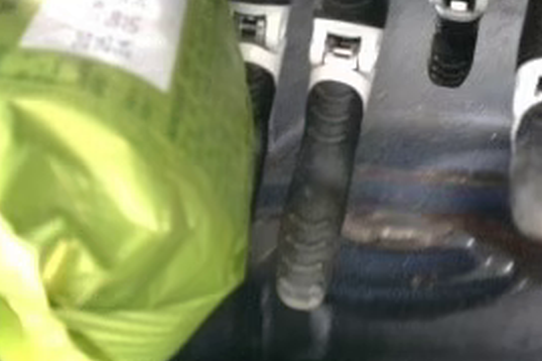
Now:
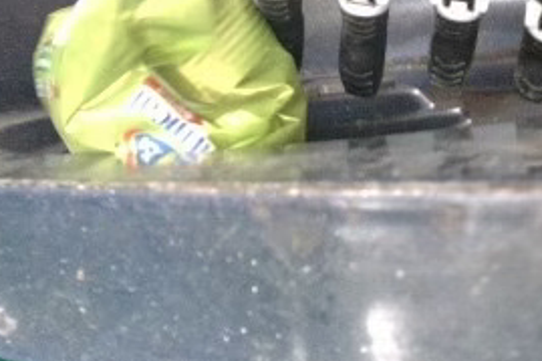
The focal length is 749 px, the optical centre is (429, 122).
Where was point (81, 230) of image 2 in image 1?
out of view
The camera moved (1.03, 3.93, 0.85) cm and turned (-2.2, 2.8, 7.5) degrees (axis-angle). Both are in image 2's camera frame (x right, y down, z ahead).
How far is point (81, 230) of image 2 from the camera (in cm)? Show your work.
Same point in image 1: out of view, so can't triangulate
Depth by eye ≈ 11.2 cm
